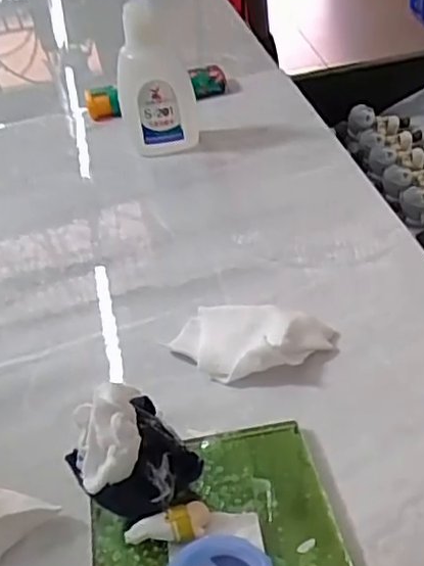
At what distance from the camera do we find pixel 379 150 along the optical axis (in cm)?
60.0

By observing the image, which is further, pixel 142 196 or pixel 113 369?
pixel 142 196

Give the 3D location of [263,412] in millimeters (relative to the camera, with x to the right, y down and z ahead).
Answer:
(16, 41, 199)

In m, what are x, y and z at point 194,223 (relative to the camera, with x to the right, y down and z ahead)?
(-0.007, -0.025, 0.290)

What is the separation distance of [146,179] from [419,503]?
214mm

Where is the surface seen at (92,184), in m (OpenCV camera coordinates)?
(-0.057, -0.046, 0.328)

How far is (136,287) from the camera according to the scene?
259 mm

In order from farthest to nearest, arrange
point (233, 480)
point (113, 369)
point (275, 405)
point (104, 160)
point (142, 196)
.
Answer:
point (104, 160) > point (142, 196) > point (113, 369) > point (275, 405) > point (233, 480)

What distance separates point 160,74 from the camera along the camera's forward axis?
319mm

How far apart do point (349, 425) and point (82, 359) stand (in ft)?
0.325

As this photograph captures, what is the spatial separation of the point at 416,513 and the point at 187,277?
0.438 feet

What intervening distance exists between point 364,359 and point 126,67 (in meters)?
0.187

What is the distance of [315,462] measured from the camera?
7.06 inches

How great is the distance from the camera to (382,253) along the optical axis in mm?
255

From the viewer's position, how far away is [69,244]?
0.286 meters

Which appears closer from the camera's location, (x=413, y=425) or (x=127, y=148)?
(x=413, y=425)

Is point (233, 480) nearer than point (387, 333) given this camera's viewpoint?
Yes

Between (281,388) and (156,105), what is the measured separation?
175 mm

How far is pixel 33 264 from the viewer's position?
280 mm

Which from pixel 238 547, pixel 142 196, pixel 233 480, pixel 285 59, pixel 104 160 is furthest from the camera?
pixel 285 59

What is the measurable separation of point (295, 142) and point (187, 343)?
0.150 metres

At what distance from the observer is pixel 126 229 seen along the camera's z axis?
29.0cm

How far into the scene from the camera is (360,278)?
0.244 meters
